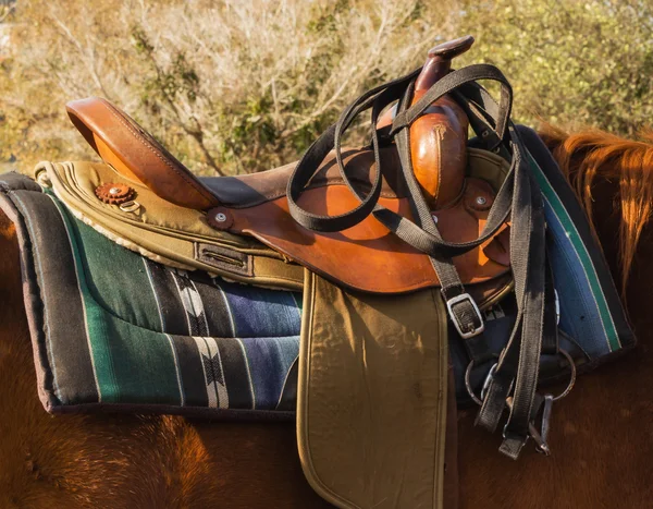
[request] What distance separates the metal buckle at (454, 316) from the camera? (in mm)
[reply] About 1230 mm from the camera.
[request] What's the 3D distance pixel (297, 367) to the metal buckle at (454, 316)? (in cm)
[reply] The distance is about 19.7 cm.
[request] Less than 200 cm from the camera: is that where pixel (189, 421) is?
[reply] yes
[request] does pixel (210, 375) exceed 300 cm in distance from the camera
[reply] no
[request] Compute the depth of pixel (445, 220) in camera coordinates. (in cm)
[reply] 130.8 cm or so.
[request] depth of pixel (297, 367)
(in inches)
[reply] Somewhere near 47.5 in.
